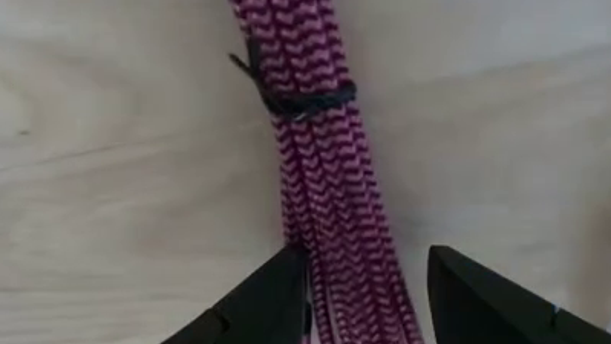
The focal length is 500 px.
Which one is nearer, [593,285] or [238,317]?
[238,317]

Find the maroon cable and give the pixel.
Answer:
[320, 142]

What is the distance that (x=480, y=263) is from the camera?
9.4 cm

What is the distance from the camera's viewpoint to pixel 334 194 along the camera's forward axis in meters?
0.09

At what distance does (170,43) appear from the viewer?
8.3 cm

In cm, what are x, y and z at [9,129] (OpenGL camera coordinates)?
(-5.1, 0.7, -8.6)

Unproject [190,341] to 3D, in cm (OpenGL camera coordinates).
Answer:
(-1.5, -2.2, -6.5)

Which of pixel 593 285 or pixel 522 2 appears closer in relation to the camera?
pixel 522 2

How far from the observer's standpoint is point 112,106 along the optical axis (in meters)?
0.09

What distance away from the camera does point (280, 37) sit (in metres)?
0.08

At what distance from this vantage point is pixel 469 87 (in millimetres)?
87

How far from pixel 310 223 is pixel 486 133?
0.123 feet

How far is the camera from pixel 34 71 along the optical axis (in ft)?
0.27

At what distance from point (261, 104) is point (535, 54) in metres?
0.05

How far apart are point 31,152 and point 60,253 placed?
2.1 cm

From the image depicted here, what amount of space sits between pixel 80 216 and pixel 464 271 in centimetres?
7.2

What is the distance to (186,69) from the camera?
0.09m

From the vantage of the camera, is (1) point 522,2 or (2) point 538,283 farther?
(2) point 538,283
